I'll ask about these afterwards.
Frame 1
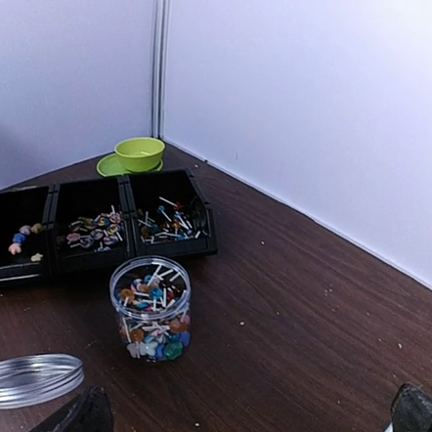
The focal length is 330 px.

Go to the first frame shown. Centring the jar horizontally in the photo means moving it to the right.
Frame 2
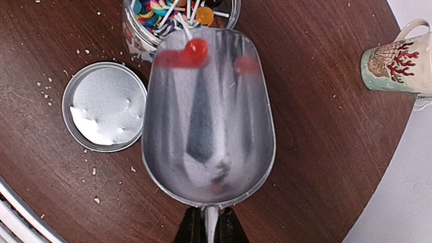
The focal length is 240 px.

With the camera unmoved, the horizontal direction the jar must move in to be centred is right.
